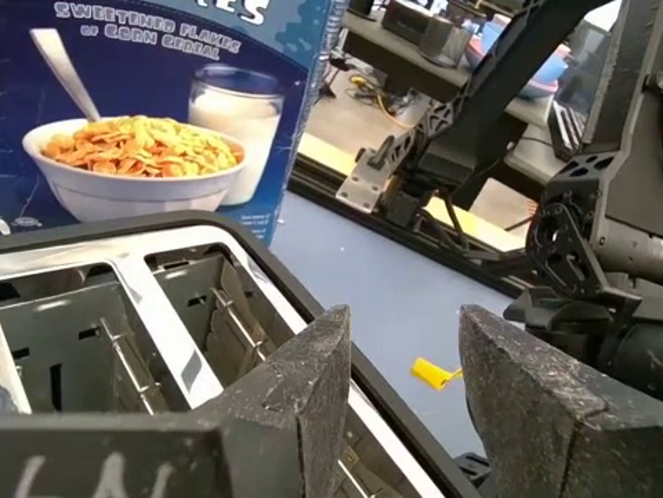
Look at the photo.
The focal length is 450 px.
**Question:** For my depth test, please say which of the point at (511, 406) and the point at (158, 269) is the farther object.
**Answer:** The point at (158, 269).

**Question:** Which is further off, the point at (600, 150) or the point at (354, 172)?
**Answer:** The point at (354, 172).

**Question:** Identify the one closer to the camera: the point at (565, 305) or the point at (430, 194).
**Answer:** The point at (565, 305).

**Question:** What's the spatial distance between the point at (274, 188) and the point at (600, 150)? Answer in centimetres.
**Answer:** 23.5 centimetres.

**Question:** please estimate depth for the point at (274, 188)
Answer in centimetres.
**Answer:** 36.5 centimetres.

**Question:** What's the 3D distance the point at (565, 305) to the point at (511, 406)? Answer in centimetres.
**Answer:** 20.8 centimetres.

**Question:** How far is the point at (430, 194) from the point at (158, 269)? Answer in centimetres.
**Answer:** 43.0 centimetres.

